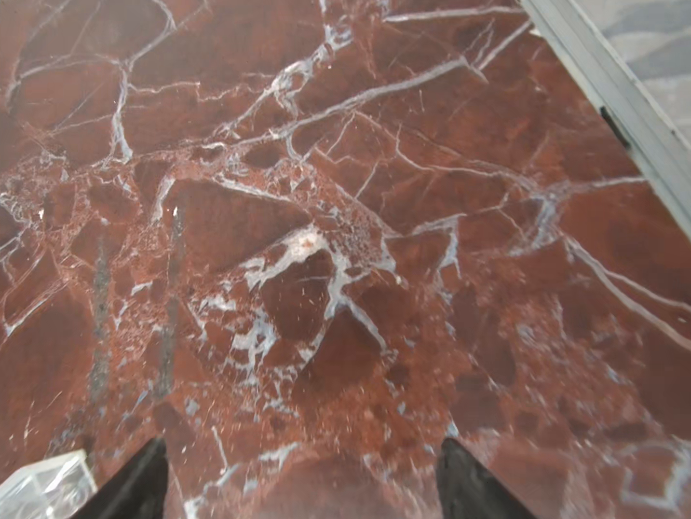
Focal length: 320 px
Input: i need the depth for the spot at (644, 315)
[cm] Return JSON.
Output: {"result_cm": 17.4}
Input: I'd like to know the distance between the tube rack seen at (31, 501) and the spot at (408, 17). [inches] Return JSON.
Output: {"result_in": 12.9}
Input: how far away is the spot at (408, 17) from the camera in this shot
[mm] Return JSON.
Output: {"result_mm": 227}
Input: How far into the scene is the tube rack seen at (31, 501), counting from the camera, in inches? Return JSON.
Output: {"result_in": 4.9}
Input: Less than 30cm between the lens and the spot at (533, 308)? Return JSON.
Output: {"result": true}
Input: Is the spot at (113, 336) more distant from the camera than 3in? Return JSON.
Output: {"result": true}
